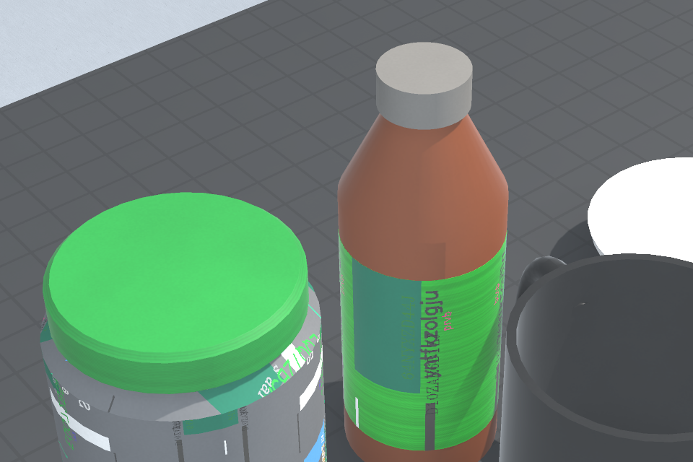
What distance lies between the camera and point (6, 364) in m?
0.62

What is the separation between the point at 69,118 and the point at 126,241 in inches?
12.43

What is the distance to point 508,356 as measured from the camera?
47.5 centimetres

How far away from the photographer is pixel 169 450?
17.04 inches

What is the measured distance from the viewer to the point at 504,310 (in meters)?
0.64

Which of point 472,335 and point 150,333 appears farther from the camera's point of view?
point 472,335

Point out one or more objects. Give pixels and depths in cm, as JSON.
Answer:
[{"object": "jar", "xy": [184, 336], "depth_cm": 42.2}]

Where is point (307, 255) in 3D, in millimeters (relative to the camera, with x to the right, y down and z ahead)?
(-16, 10, 673)

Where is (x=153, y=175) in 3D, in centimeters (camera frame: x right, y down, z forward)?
(-8.7, -2.5, 72.0)

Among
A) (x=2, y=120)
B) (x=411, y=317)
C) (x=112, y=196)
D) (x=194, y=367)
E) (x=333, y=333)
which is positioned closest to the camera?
(x=194, y=367)

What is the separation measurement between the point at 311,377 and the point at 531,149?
305mm

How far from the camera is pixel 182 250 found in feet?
1.48

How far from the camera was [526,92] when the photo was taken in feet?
2.51

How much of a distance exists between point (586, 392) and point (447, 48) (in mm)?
127

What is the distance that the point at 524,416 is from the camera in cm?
47.1

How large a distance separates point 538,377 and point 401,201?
7.5 cm

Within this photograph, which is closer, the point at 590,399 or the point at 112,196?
the point at 590,399

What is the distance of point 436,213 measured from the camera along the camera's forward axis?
1.652 feet
